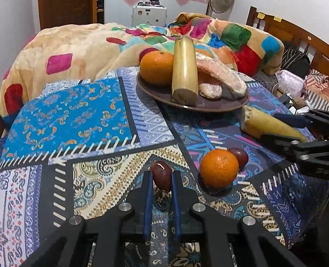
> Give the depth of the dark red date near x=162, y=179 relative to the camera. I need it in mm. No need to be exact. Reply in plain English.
Its depth is about 119 mm.
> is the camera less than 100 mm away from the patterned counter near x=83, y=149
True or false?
false
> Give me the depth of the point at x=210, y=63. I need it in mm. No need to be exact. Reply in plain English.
It's about 250 mm away.
